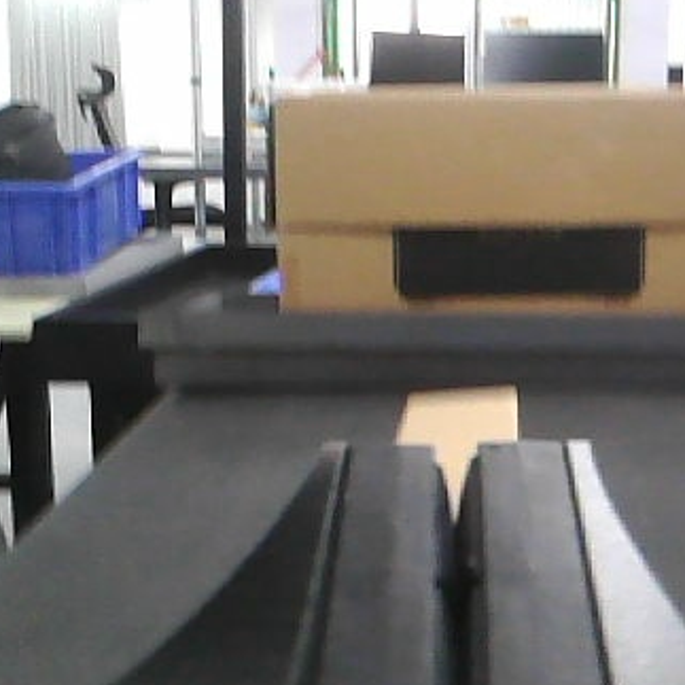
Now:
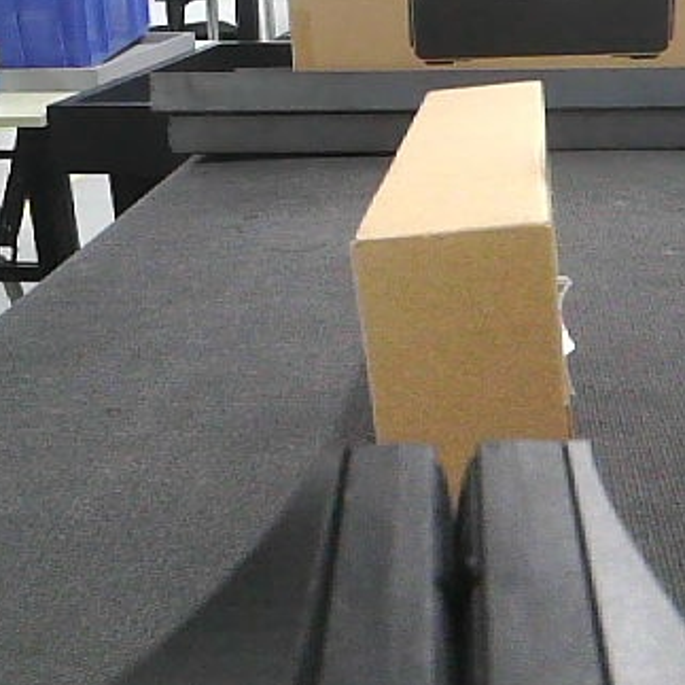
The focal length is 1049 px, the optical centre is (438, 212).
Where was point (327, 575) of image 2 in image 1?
on the gripper
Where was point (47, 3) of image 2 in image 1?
[41, 211]
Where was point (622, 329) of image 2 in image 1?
hidden
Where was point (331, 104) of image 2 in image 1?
[315, 343]
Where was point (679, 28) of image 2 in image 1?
[650, 276]
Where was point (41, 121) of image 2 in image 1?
[26, 337]
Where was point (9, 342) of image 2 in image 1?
out of view
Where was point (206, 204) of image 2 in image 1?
[188, 450]
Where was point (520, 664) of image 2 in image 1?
on the gripper
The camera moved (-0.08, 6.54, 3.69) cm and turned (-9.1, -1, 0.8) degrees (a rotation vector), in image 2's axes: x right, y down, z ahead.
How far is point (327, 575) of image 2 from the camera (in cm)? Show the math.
Same point in image 1: it moves with the camera, so can't triangulate
Depth ≈ 8.7 cm
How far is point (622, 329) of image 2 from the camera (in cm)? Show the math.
Same point in image 1: hidden, so can't triangulate
Depth ≈ 58.5 cm
